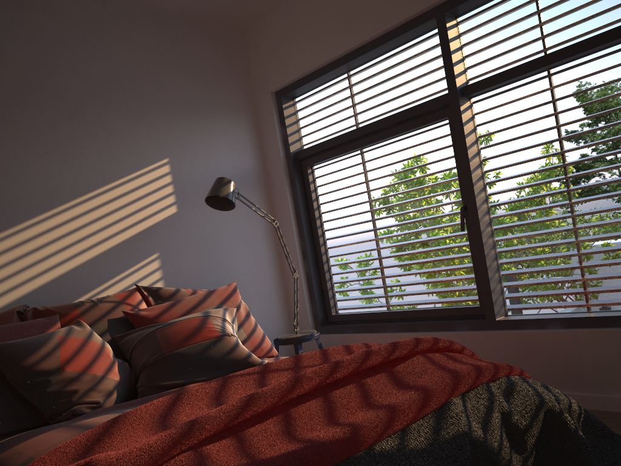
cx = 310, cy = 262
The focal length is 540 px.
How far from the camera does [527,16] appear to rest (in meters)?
2.93

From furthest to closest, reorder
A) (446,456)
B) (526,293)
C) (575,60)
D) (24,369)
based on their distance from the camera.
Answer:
(526,293)
(575,60)
(24,369)
(446,456)

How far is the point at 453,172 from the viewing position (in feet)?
11.0

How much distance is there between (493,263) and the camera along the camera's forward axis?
3.20 m

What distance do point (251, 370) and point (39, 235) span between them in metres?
1.81

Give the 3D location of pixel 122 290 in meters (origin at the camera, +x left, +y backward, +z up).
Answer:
(1.19, -3.40, -0.18)

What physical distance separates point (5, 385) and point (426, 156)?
2.66m

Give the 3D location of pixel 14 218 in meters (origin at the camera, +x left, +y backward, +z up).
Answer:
(1.66, -3.02, 0.25)

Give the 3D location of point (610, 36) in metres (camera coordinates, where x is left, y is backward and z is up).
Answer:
(-1.45, -2.60, 1.10)

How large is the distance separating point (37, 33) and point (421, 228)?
8.74 feet

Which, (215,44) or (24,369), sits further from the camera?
(215,44)

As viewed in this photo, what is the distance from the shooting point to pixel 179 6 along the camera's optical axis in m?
3.78

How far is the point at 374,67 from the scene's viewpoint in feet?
12.1

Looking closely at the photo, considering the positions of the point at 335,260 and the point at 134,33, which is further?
the point at 335,260

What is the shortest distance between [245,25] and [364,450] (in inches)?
145

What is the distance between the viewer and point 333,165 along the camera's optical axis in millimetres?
4064

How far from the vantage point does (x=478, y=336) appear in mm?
3186

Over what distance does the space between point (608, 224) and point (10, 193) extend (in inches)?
127

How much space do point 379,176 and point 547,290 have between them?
4.48 ft

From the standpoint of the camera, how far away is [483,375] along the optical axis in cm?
201

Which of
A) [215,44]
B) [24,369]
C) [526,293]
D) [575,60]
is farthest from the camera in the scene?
[215,44]

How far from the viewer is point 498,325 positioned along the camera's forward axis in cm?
314

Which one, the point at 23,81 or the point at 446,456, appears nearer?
the point at 446,456
